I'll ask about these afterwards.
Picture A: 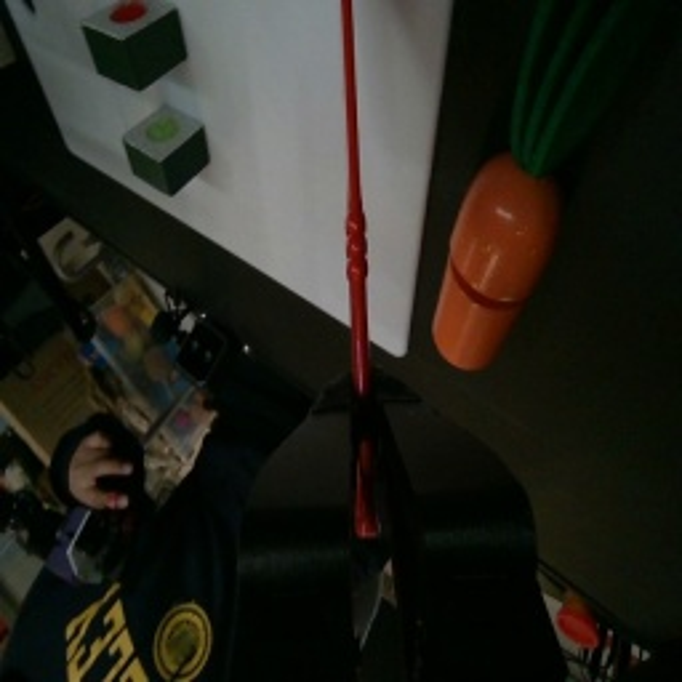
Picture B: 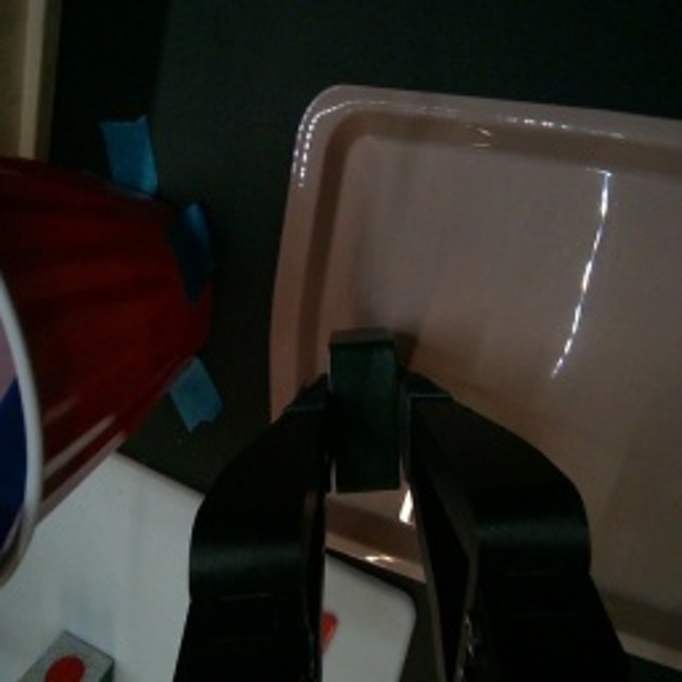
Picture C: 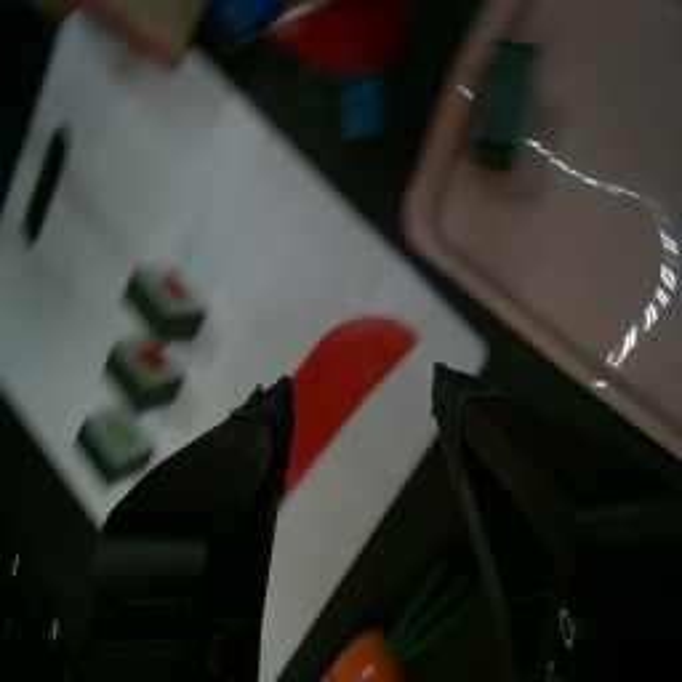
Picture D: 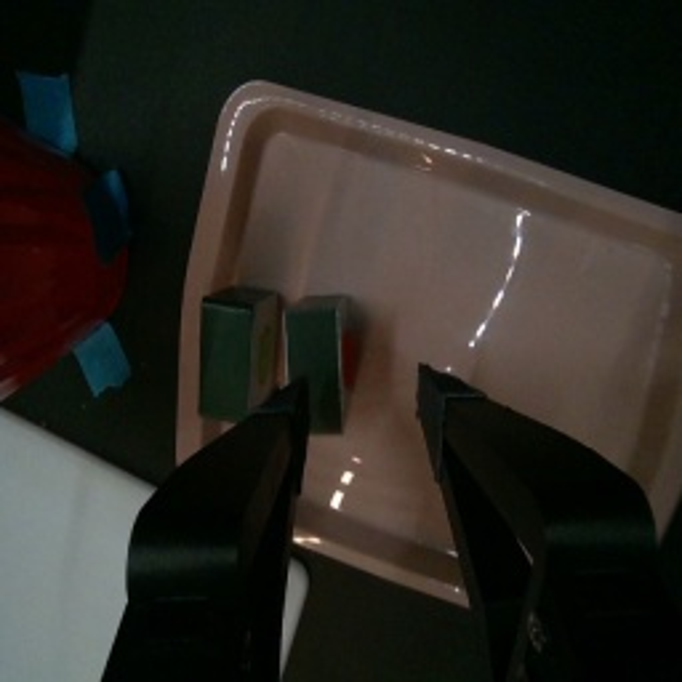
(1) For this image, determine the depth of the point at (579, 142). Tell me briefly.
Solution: Estimated at 169 mm.
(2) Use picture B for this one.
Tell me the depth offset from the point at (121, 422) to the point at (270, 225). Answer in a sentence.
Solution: The gap is 51 mm.
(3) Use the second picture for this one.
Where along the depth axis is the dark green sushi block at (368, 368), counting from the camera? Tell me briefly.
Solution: Around 128 mm.
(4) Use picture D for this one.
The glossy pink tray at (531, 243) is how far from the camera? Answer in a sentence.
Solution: The camera is 176 mm from the glossy pink tray at (531, 243).
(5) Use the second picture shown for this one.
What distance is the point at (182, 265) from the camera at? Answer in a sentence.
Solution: I'd say 165 mm.
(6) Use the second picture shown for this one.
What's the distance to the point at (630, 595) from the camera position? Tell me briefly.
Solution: 170 mm.
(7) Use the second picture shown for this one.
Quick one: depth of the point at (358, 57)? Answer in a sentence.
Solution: It's about 164 mm away.
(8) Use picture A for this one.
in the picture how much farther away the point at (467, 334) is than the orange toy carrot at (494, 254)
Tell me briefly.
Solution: Around 31 mm deeper.
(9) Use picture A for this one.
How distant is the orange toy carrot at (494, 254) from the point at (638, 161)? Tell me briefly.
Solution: 50 mm or so.
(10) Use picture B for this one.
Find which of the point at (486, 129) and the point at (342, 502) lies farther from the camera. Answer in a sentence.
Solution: I think the point at (342, 502).
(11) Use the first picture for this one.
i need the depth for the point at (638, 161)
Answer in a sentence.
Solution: Its depth is about 137 mm.
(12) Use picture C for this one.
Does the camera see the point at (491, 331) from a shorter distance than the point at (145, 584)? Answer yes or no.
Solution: No.
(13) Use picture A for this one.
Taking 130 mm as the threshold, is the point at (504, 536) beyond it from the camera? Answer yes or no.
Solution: No.
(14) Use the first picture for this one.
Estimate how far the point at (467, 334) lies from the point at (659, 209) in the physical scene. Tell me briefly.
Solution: About 76 mm, straight-line.
